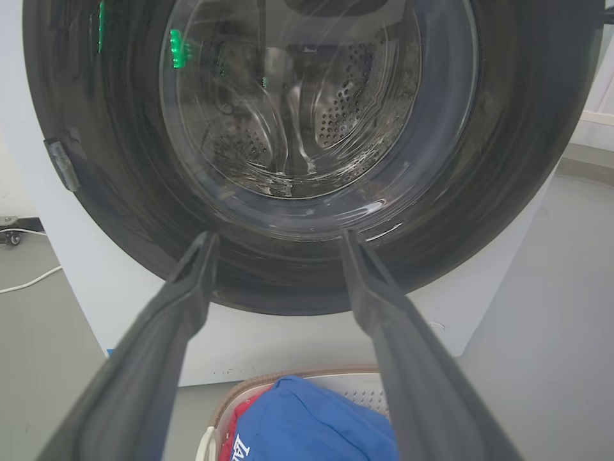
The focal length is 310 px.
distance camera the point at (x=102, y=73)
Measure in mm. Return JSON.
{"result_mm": 239}
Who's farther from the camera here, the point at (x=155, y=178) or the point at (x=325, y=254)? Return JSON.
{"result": "point at (x=325, y=254)"}
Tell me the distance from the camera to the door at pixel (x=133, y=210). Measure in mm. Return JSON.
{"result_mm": 297}
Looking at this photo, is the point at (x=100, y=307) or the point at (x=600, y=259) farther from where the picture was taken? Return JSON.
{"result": "point at (x=600, y=259)"}
